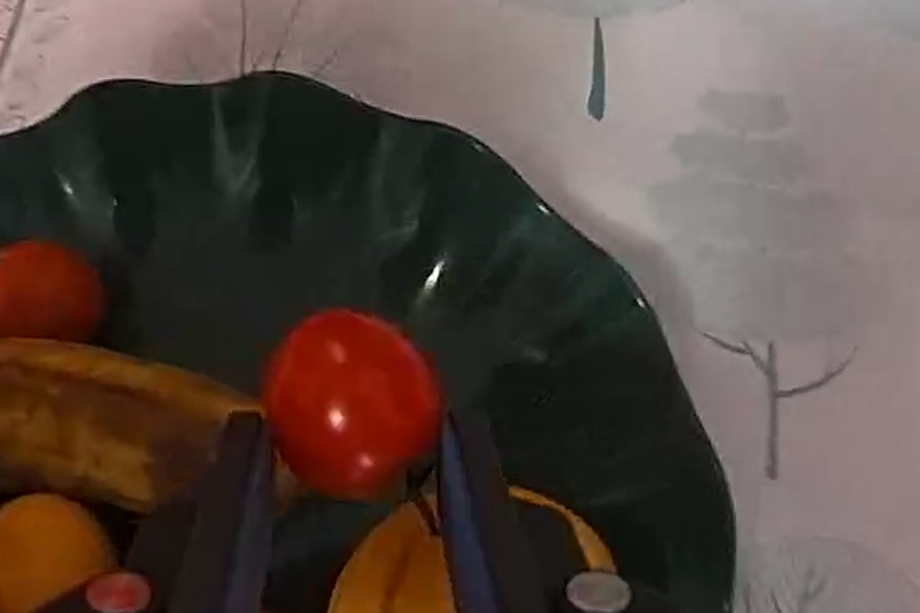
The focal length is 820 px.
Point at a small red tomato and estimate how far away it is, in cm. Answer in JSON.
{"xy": [353, 392], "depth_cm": 11.0}
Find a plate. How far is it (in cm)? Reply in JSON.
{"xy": [250, 204], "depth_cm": 18.7}
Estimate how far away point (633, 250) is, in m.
0.183
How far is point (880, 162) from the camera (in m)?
0.180
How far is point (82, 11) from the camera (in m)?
0.245
